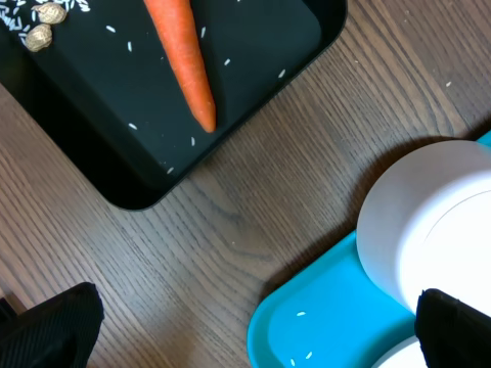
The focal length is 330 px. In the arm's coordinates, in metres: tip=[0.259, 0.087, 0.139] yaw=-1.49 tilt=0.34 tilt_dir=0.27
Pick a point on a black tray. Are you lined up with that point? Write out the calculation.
Black tray: pixel (89, 87)
Going straight down, the gripper lands at: (272, 207)
Offset right in the picture ≈ -0.132 m
Offset up in the picture ≈ 0.085 m
Picture right, in the arm's axes = (cos(yaw), sin(yaw)) = (cos(-1.49), sin(-1.49)) = (0.081, -0.997)
Picture up, in the arm's axes = (-sin(yaw), cos(yaw)) = (0.997, 0.081)
Move = offset right * picture right + offset up * picture up = -0.132 * (0.081, -0.997) + 0.085 * (0.997, 0.081) = (0.074, 0.138) m
Goal = tip + move = (0.259, 0.087) + (0.074, 0.138) = (0.333, 0.225) m
Distance to move = sqrt(0.074^2 + 0.138^2) = 0.157 m
Lined up (within 0.02 m)? 0.157 >= 0.02, so no
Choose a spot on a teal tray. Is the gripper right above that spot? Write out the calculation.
Teal tray: pixel (327, 320)
Going straight down, the gripper lands at: (272, 207)
Offset right in the picture ≈ 0.042 m
Offset up in the picture ≈ -0.084 m
Picture right, in the arm's axes = (cos(yaw), sin(yaw)) = (cos(-1.49), sin(-1.49)) = (0.081, -0.997)
Picture up, in the arm's axes = (-sin(yaw), cos(yaw)) = (0.997, 0.081)
Move = offset right * picture right + offset up * picture up = 0.042 * (0.081, -0.997) + (-0.084) * (0.997, 0.081) = (-0.080, -0.049) m
Goal = tip + move = (0.259, 0.087) + (-0.080, -0.049) = (0.179, 0.038) m
Distance to move = sqrt((-0.080)^2 + (-0.049)^2) = 0.094 m
Lined up (within 0.02 m)? 0.094 >= 0.02, so no
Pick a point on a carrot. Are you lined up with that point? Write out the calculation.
Carrot: pixel (175, 44)
Going straight down, the gripper lands at: (272, 207)
Offset right in the picture ≈ -0.061 m
Offset up in the picture ≈ 0.106 m
Picture right, in the arm's axes = (cos(yaw), sin(yaw)) = (cos(-1.49), sin(-1.49)) = (0.081, -0.997)
Picture up, in the arm's axes = (-sin(yaw), cos(yaw)) = (0.997, 0.081)
Move = offset right * picture right + offset up * picture up = -0.061 * (0.081, -0.997) + 0.106 * (0.997, 0.081) = (0.101, 0.069) m
Goal = tip + move = (0.259, 0.087) + (0.101, 0.069) = (0.360, 0.156) m
Distance to move = sqrt(0.101^2 + 0.069^2) = 0.122 m
Lined up (within 0.02 m)? 0.122 >= 0.02, so no
